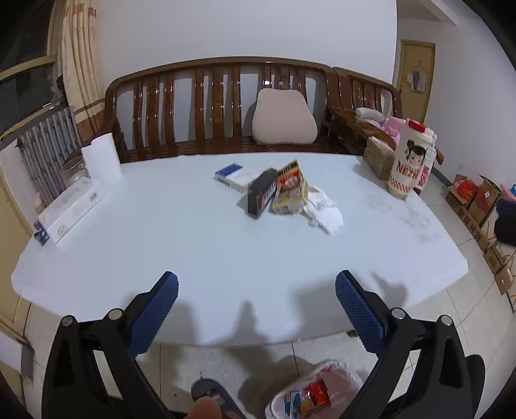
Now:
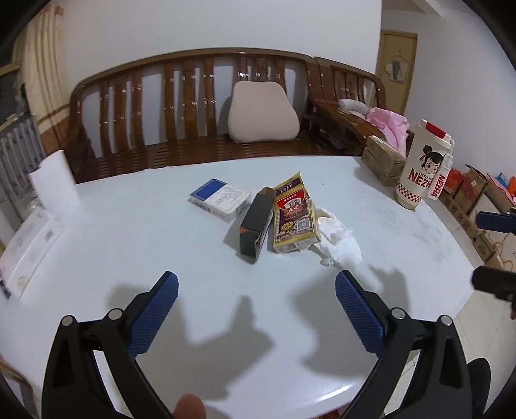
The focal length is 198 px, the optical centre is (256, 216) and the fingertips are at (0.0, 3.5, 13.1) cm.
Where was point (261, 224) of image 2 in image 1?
[263, 188]
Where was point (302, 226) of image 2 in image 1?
[294, 193]
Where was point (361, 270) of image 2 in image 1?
[341, 234]
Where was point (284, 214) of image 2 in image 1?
[283, 188]
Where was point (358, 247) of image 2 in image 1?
[340, 215]
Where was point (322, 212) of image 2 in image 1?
[313, 188]
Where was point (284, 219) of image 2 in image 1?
[282, 190]
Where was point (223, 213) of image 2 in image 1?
[239, 185]
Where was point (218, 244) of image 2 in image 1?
[231, 206]
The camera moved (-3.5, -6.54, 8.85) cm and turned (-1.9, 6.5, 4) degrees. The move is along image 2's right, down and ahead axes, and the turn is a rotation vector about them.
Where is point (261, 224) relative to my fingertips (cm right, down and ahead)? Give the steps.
In image 1: (263, 188)
Lens distortion: small
With the camera's turn undone = (263, 188) rotated by (1.9, -6.5, -4) degrees = (238, 182)
Disparity in y = 182 − 224 = -42 px
Pixels from centre = 182 − 216 = -34 px
Depth = (focal length × move down − pixels from centre × move ahead) ÷ disparity = (198 × (-6.54) − (-34) × 8.85) ÷ (-42) = (-1294.92 − (-300.9)) ÷ (-42) = -994.02 ÷ (-42) = 23.7 cm
Right of the camera = (x − centre x) × depth ÷ focal length = (261 − 256) × 23.7 ÷ 198 = 0.6 cm
Down from the camera = (y − centre y) × depth ÷ focal length = (224 − 216) × 23.7 ÷ 198 = 1.0 cm
Offset = (right, down, depth) − fingertips = (0.6, 1.0, 23.7) − (0.0, 3.5, 13.1) = (0.6, -2.5, 10.6) cm
Would the fingertips close on that exact spot? no
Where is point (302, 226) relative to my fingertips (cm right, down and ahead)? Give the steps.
In image 1: (294, 193)
Lens distortion: small
With the camera's turn undone = (294, 193) rotated by (1.9, -6.5, -4) degrees = (269, 185)
Disparity in y = 185 − 226 = -41 px
Pixels from centre = 185 − 216 = -31 px
Depth = (focal length × move down − pixels from centre × move ahead) ÷ disparity = (198 × (-6.54) − (-31) × 8.85) ÷ (-41) = (-1294.92 − (-274.35)) ÷ (-41) = -1020.57 ÷ (-41) = 24.9 cm
Right of the camera = (x − centre x) × depth ÷ focal length = (302 − 256) × 24.9 ÷ 198 = 5.8 cm
Down from the camera = (y − centre y) × depth ÷ focal length = (226 − 216) × 24.9 ÷ 198 = 1.3 cm
Offset = (right, down, depth) − fingertips = (5.8, 1.3, 24.9) − (0.0, 3.5, 13.1) = (5.8, -2.2, 11.8) cm
Would the fingertips close on that exact spot? no
